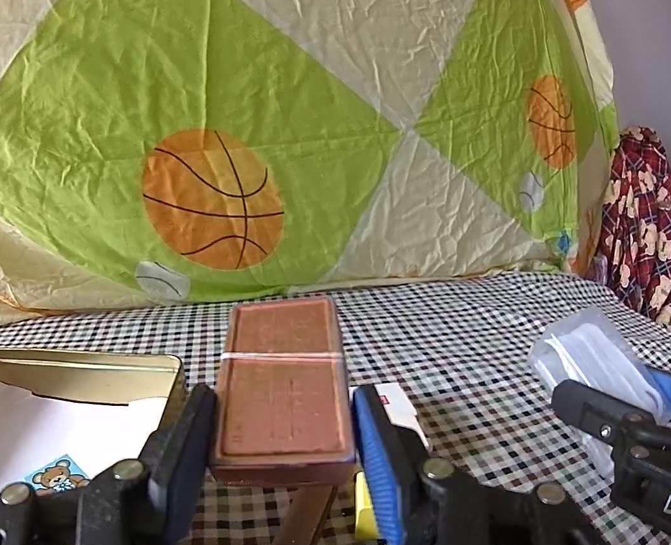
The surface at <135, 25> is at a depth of 12.0 inches.
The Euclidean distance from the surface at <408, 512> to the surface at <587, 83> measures 32.9 inches.
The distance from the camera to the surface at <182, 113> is 14.0 inches.
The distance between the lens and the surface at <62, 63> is 11.2 inches.
